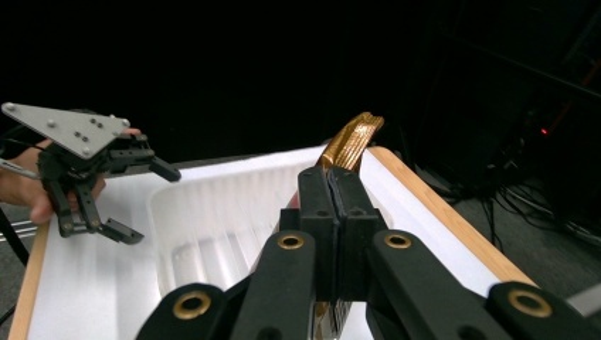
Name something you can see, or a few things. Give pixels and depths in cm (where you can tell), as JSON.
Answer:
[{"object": "bag", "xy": [352, 142]}, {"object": "tub", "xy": [213, 234], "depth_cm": 38.8}]

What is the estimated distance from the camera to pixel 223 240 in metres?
0.39

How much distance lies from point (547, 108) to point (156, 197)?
1.90 meters

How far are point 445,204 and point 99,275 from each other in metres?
0.51

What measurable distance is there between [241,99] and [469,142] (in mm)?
1073

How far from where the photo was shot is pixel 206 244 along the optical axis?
1.254 ft

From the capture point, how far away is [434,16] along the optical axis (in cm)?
113.3

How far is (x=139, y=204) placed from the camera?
41.8cm

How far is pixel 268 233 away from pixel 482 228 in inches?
53.66

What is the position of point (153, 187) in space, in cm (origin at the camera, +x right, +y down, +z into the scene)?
(-21.2, 2.6, 44.6)

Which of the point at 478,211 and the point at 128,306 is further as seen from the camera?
the point at 478,211

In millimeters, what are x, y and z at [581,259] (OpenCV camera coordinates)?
(1259, 404, 1368)

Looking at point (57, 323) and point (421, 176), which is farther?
point (421, 176)

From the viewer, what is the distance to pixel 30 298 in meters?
0.31

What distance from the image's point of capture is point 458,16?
45.29 inches

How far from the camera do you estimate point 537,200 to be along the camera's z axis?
165.2 cm

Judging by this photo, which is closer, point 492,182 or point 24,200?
point 24,200

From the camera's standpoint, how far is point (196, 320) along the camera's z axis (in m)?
0.05
